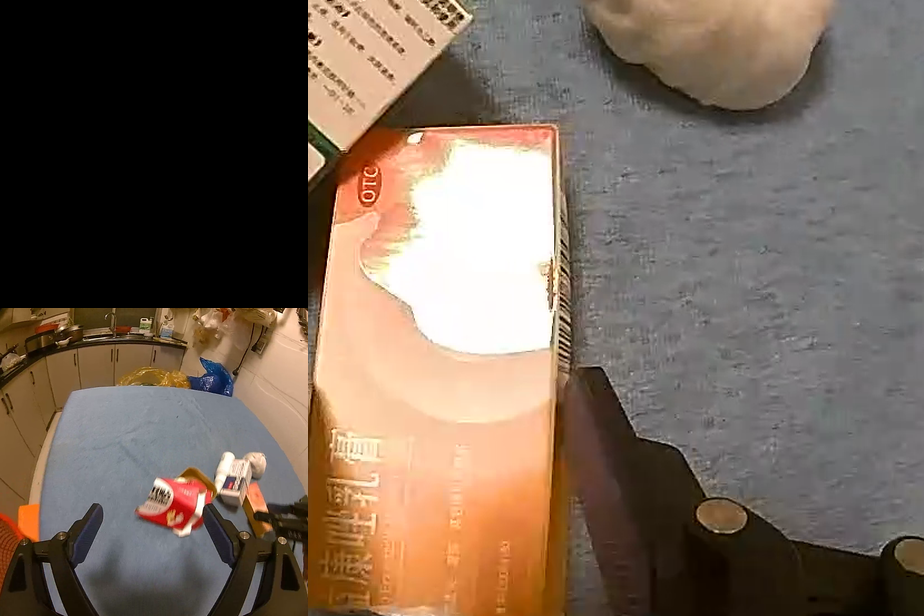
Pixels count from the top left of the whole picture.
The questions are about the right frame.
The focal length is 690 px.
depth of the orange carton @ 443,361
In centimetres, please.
The estimated depth of the orange carton @ 443,361 from the camera is 12.2 centimetres.
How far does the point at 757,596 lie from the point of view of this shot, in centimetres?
The camera is separated from the point at 757,596 by 7.4 centimetres.
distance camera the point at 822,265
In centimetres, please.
The camera sees the point at 822,265 at a depth of 16.4 centimetres.
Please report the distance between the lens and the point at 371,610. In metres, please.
Measured from the camera, the point at 371,610 is 0.111 metres away.
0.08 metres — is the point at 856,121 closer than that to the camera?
No
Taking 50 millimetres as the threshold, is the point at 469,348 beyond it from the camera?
Yes
